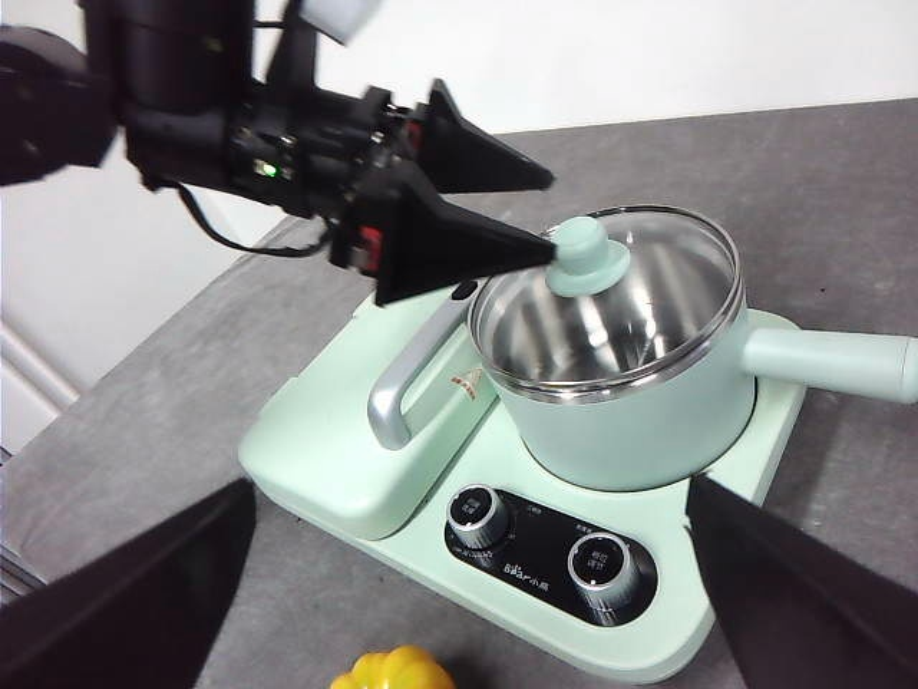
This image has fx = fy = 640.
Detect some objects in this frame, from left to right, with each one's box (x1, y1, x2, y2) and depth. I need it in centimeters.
mint green electric stove: [240, 291, 805, 683], 42.5 cm
mint green saucepan: [468, 205, 918, 491], 36.6 cm

